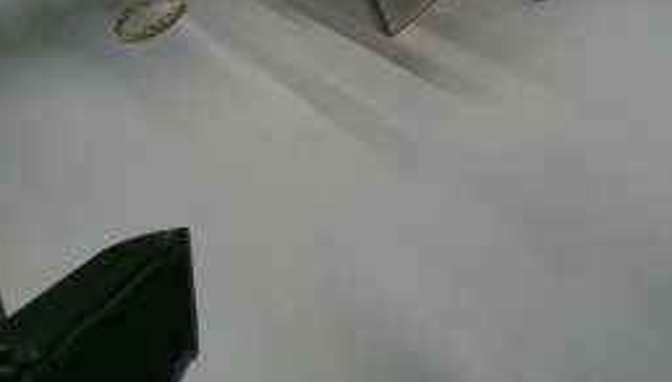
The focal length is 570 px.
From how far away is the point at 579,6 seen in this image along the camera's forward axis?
0.772ft

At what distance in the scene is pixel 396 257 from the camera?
7.31 inches

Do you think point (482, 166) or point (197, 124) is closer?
point (482, 166)

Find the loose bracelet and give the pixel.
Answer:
(147, 17)

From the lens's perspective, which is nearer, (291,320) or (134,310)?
(134,310)

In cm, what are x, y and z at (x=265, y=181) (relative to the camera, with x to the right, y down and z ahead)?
(-2.7, -0.4, 23.0)

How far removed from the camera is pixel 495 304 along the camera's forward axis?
16.3cm

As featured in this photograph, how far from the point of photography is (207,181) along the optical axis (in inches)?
9.52

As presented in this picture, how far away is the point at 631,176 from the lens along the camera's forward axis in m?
0.174

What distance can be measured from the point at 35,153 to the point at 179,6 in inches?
4.65

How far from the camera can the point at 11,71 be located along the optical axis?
36.9 centimetres

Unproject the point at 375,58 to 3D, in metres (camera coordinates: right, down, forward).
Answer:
(0.018, -0.060, 0.258)

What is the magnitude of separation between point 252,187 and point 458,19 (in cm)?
12.0

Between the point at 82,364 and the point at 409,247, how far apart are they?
0.133 meters

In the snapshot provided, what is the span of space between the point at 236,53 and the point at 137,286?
0.788 ft

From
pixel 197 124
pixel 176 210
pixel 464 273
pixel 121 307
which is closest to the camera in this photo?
pixel 121 307

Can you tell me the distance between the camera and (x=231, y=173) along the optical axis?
240 mm

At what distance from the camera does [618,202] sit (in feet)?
0.556
